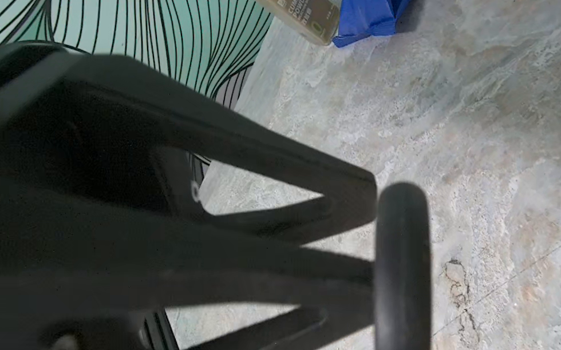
pixel (x=347, y=38) distance from viewpoint = 15.7 inches
pixel (x=513, y=318) distance to camera = 7.4 inches
foreground pick, pixel (x=538, y=325) vs pixel (x=523, y=49) = Pixel (x=538, y=325)
additional distance pixel (x=420, y=87) beyond pixel (x=557, y=120) = 4.0 inches
depth at pixel (x=315, y=131) = 16.1 inches
